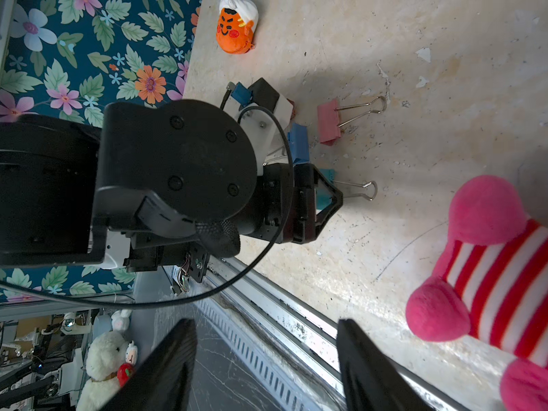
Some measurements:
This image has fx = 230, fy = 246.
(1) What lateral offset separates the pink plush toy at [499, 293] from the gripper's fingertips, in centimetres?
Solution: 14.2 cm to the right
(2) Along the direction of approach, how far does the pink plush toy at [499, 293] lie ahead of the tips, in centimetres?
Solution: 3.9 cm
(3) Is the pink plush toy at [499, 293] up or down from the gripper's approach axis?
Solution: down
